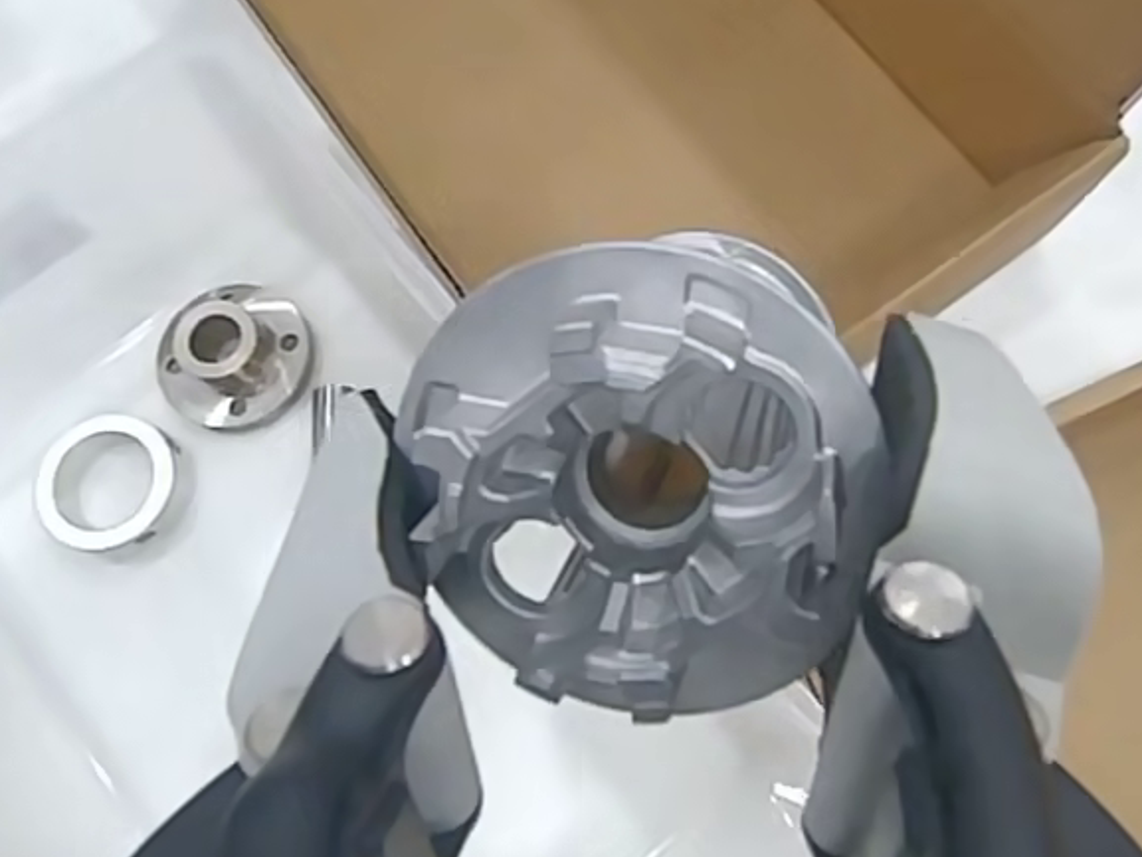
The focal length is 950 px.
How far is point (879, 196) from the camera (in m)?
0.379
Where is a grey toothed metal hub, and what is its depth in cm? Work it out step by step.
Location: (660, 414)
Edges: (595, 243), (700, 711)
Size in the image = sqrt((700 - 595)^2 + (711 - 243)^2) = 480 px
Real size: about 5.9 cm
Distance from the camera = focal length * real size / size in the image = 950 * 5.9 / 480 = 11.7 cm
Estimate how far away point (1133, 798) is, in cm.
31.0
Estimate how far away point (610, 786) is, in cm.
30.8
